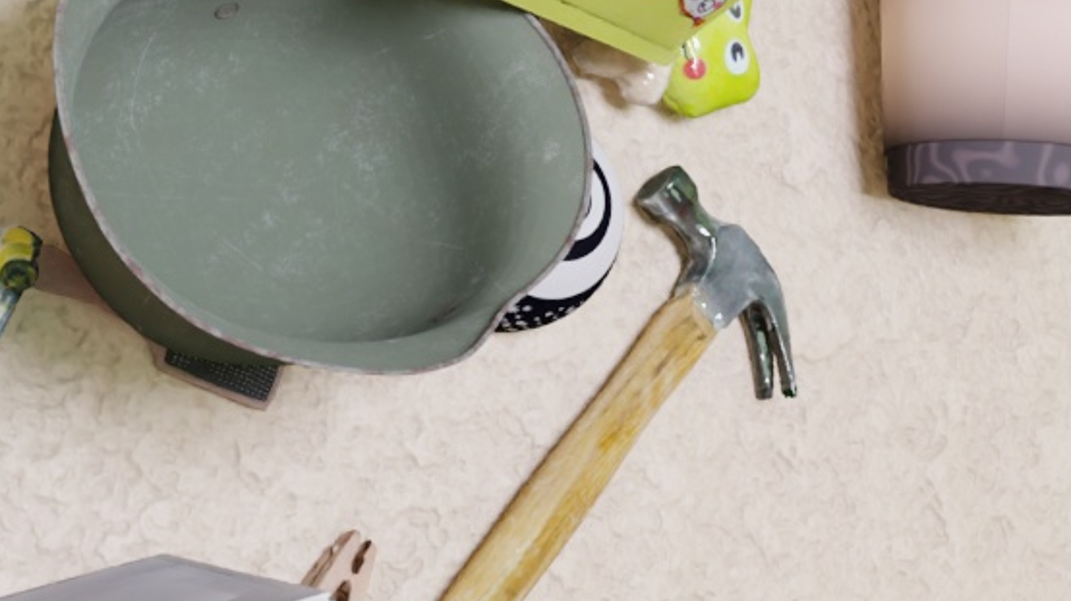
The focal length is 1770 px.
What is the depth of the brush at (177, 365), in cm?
81.8
